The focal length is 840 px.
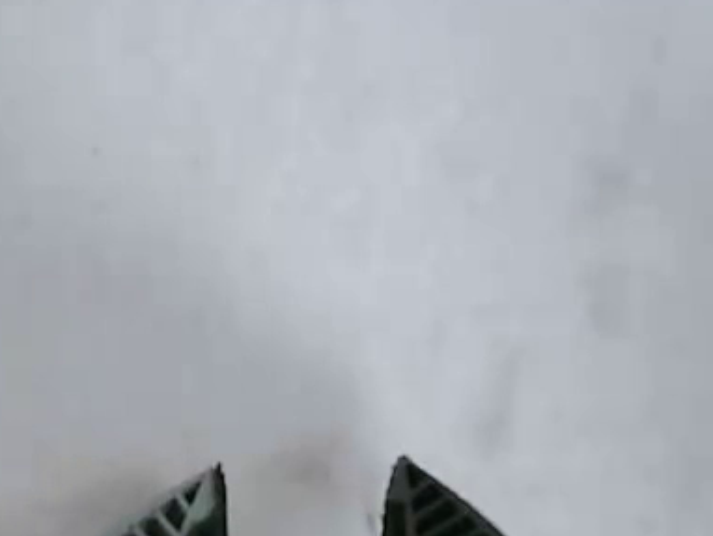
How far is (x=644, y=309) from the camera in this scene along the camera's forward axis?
17.8 centimetres

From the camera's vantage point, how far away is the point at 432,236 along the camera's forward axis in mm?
173

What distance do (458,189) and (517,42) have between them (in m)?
0.031

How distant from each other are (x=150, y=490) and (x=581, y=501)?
88 mm

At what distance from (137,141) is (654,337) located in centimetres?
11.1

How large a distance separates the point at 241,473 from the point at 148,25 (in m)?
0.091

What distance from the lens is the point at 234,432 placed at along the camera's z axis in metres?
0.166

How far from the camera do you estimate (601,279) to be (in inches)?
6.96

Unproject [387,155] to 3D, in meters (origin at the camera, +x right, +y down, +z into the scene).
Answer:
(0.006, -0.022, 0.172)

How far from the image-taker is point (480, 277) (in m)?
0.174

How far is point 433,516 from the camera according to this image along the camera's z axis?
0.113m

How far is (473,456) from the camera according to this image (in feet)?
0.564

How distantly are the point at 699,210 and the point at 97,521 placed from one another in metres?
0.136

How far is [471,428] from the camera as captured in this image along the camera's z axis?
6.78 inches

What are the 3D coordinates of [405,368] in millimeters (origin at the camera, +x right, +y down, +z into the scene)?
(10, 20, 171)

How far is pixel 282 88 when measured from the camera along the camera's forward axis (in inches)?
6.69

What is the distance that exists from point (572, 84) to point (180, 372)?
0.097m

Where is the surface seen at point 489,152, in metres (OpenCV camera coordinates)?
(0.026, -0.023, 0.175)
